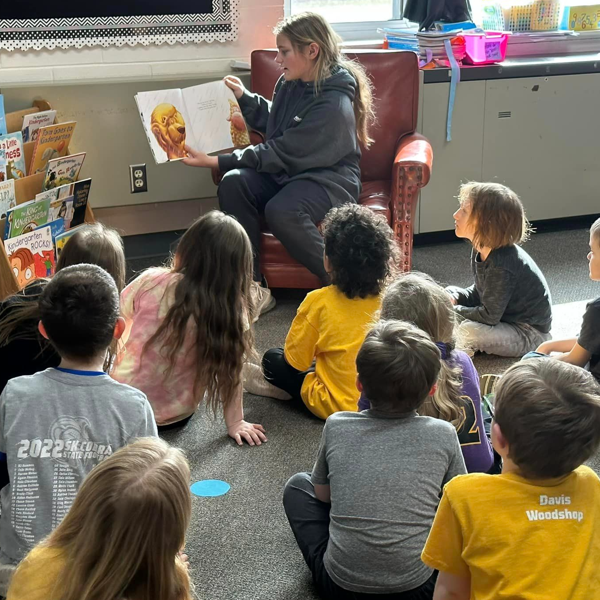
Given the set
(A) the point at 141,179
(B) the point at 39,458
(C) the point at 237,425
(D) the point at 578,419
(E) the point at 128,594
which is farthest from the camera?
(A) the point at 141,179

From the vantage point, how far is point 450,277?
142 inches

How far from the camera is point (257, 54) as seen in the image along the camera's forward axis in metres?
3.56

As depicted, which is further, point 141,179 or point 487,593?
point 141,179

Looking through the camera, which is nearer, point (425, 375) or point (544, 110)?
point (425, 375)

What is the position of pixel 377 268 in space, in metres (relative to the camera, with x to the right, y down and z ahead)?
(0.22, -0.09, 2.23)

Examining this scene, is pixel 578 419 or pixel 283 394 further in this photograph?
pixel 283 394

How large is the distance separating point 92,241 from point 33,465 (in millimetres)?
696

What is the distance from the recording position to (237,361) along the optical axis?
2205mm

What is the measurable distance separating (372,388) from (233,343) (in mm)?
761

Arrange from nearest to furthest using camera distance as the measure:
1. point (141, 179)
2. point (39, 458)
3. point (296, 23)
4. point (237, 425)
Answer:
point (39, 458)
point (237, 425)
point (296, 23)
point (141, 179)

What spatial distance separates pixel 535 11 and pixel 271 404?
9.68ft

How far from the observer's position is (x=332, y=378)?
2.31 m

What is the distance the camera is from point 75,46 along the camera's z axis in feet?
11.5

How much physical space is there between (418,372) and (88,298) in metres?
0.65

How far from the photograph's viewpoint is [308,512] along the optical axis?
5.63 ft

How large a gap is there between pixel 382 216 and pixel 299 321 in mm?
449

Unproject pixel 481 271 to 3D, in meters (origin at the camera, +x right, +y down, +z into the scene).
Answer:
(0.64, -0.10, 2.76)

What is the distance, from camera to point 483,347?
282 centimetres

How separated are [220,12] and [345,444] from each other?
2769 millimetres

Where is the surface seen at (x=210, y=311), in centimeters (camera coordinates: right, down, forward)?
(-25, 3, 213)

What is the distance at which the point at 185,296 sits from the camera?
7.00 ft

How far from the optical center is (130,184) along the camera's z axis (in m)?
3.73
